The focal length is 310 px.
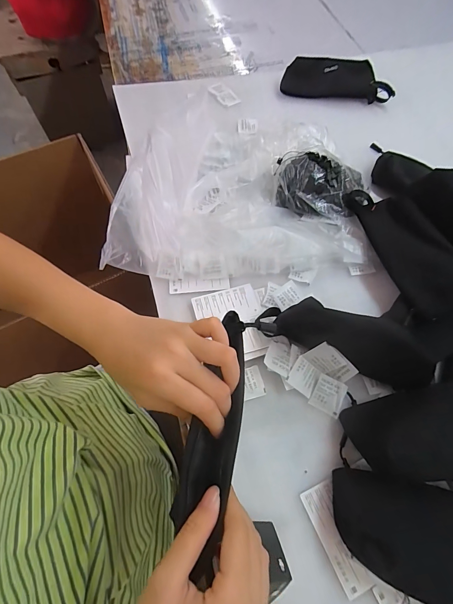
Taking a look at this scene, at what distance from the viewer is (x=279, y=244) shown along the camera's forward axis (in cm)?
43.2

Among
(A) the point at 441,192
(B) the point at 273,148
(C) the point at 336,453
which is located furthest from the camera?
(B) the point at 273,148

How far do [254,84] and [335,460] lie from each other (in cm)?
76.2

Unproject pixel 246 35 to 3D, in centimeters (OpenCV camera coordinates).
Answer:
(5.2, -67.8, 80.0)

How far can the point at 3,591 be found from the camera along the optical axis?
202mm

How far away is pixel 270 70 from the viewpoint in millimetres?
745

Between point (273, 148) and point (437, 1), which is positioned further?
point (437, 1)

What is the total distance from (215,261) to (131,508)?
12.27 inches

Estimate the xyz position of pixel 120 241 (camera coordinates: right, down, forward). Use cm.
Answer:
(-15.3, -8.8, 45.6)

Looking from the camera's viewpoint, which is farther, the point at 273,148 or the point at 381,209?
the point at 273,148

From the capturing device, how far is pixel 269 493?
354mm

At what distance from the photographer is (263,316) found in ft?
1.44

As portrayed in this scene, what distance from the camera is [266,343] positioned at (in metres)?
0.42

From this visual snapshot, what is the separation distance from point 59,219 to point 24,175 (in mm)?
174

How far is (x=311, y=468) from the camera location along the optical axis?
1.197 ft

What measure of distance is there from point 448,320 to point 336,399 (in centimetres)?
18.4

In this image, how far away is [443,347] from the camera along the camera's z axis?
40.0cm

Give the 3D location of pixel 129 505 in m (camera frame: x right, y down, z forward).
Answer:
(-0.093, 0.197, 0.304)

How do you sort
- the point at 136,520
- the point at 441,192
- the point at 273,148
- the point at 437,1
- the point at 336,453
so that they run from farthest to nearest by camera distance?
1. the point at 437,1
2. the point at 273,148
3. the point at 441,192
4. the point at 336,453
5. the point at 136,520

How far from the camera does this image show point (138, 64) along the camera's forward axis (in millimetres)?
749

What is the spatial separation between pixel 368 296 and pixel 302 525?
311mm

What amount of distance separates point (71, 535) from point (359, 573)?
28.4cm

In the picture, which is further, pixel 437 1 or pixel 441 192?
pixel 437 1
